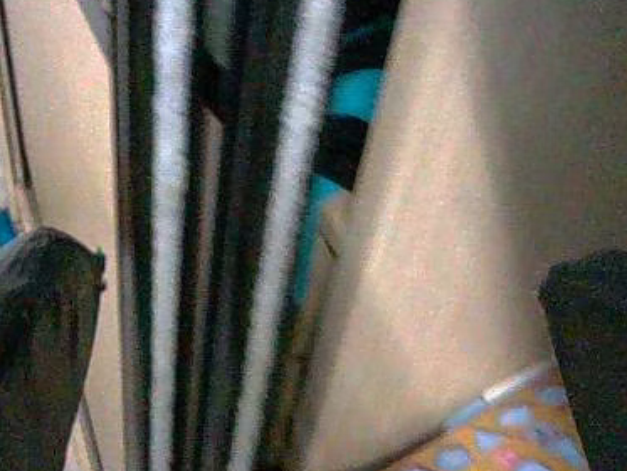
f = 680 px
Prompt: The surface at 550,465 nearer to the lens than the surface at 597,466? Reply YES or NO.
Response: NO

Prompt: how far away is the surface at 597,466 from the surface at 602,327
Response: The direct distance between the surface at 602,327 and the surface at 597,466 works out to 1.9 cm.

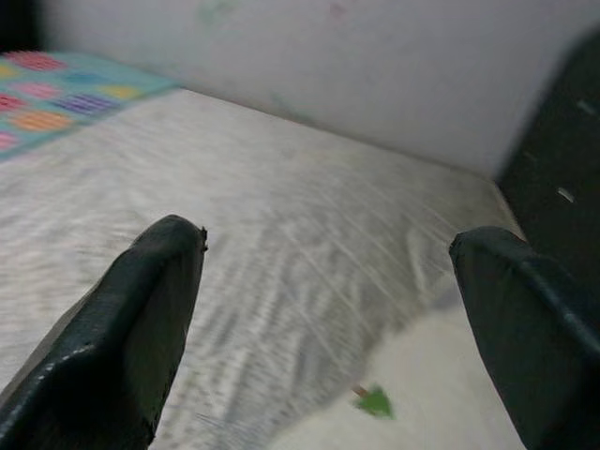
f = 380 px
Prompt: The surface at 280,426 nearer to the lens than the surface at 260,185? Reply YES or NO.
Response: YES

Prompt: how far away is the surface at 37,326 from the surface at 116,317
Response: The direct distance between the surface at 116,317 and the surface at 37,326 works out to 57.7 cm.

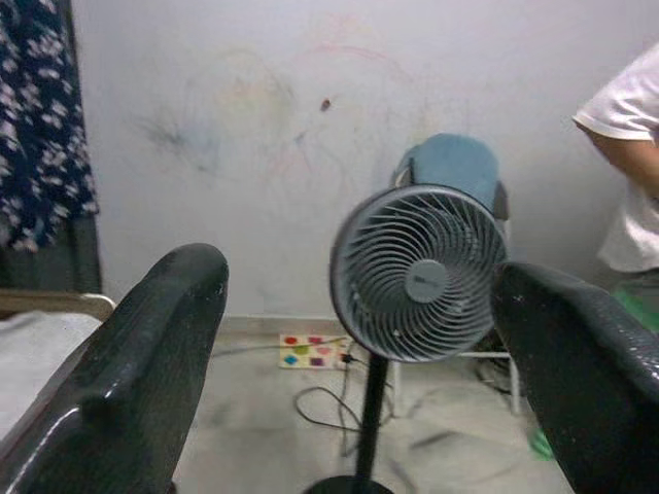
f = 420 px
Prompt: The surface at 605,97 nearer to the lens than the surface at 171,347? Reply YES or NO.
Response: NO

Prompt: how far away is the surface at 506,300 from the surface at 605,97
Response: The direct distance between the surface at 605,97 and the surface at 506,300 works out to 107.2 cm.

